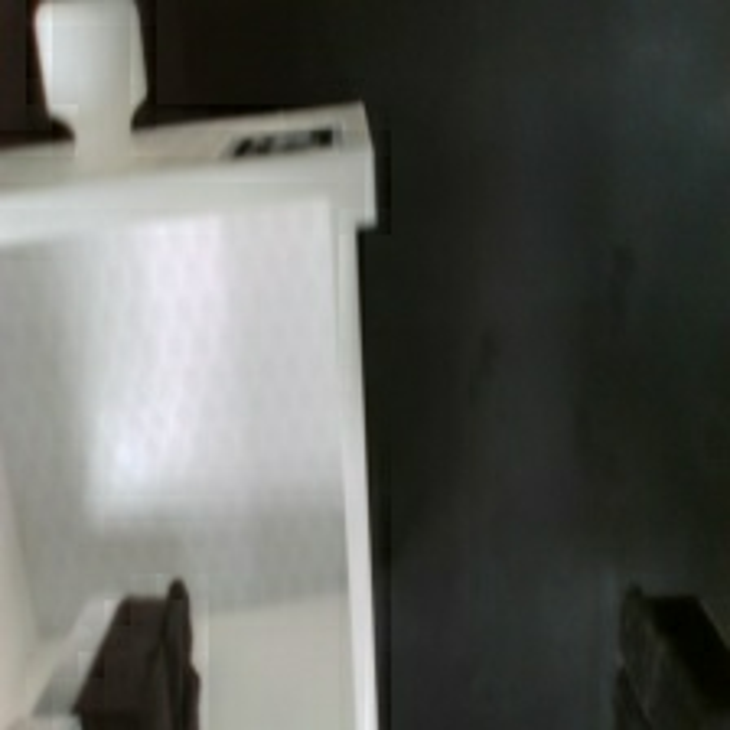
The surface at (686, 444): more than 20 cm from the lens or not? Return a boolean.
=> false
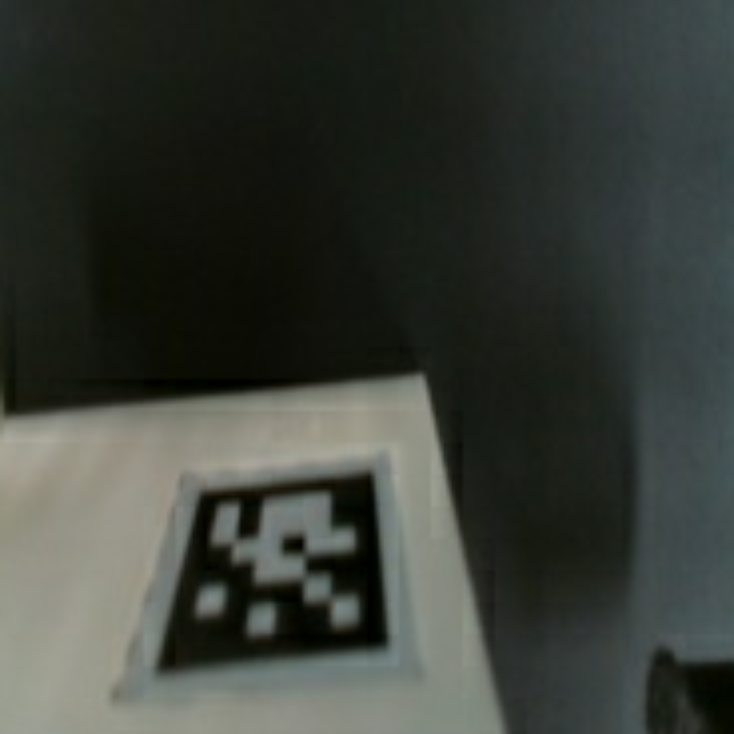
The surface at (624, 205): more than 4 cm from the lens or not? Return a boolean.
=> true
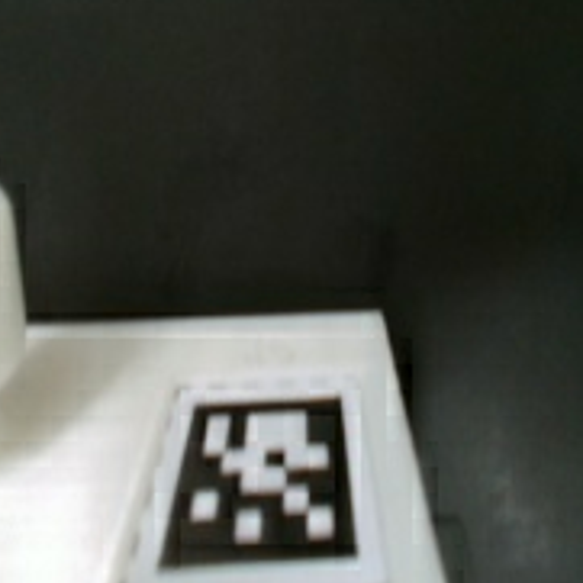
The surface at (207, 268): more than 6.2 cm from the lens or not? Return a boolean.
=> true
